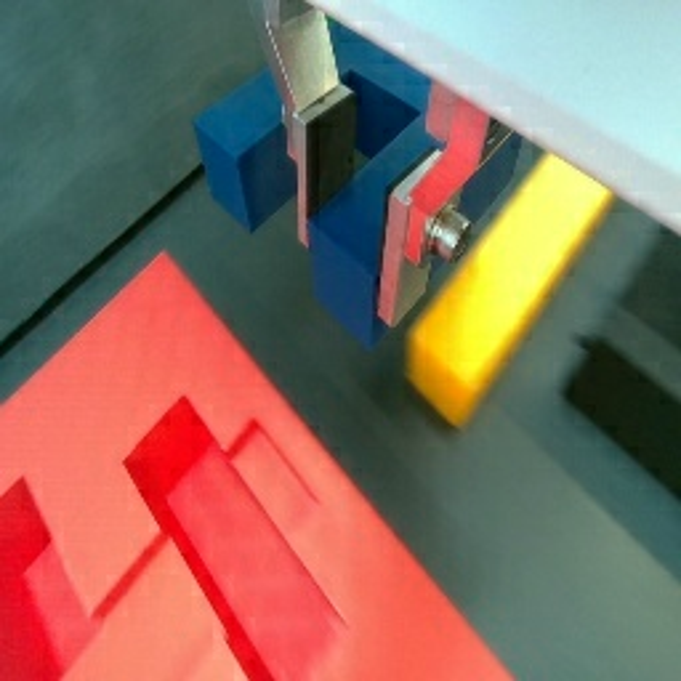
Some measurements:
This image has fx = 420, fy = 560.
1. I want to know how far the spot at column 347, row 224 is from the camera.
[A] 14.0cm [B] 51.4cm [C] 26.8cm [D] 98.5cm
[A] 14.0cm
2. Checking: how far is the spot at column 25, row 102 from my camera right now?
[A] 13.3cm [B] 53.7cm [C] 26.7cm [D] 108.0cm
[C] 26.7cm
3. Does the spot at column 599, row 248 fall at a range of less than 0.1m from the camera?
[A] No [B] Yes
[A] No
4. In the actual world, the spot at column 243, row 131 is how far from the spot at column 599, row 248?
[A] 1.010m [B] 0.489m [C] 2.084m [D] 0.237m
[D] 0.237m
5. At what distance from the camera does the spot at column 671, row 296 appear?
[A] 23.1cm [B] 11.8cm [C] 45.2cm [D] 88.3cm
[A] 23.1cm
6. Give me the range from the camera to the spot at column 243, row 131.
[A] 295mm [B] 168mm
[B] 168mm
